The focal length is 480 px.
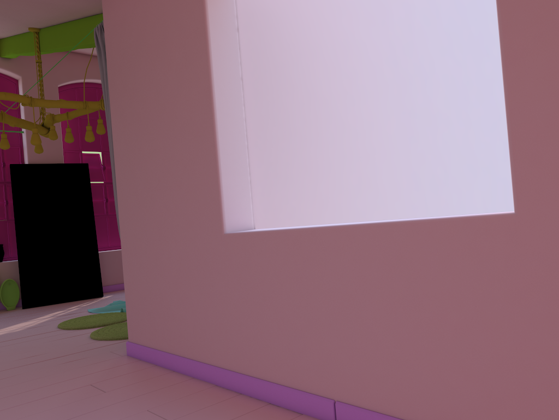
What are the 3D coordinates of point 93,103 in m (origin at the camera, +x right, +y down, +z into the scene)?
(-2.03, -1.22, 5.28)

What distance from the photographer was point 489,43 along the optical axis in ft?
18.8

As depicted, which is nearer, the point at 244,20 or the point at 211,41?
the point at 211,41

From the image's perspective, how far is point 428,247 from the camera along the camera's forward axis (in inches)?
73.9

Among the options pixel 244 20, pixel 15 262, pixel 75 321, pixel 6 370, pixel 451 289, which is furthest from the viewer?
pixel 15 262

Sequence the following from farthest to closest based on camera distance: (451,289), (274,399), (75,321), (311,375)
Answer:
(75,321)
(274,399)
(311,375)
(451,289)

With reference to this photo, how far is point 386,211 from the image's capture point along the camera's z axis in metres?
4.11

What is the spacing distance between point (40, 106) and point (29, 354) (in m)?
2.48

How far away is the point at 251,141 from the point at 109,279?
242 inches

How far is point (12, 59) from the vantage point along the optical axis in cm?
758

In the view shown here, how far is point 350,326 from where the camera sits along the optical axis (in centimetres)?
219

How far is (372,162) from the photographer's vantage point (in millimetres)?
4019

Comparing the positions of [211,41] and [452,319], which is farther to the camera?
[211,41]

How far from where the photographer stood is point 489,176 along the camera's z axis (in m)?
5.50

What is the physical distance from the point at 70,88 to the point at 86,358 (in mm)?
5939

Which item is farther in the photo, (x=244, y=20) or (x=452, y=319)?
(x=244, y=20)

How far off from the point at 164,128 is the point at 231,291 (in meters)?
1.24

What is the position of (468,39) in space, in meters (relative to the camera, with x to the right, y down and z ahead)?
(2.09, -1.94, 5.35)

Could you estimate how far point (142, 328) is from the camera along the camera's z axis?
369 cm

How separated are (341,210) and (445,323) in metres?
1.93

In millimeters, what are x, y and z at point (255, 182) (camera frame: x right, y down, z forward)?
(-154, -216, 3149)

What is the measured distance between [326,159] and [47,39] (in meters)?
4.23

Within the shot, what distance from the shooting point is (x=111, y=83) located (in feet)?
12.7
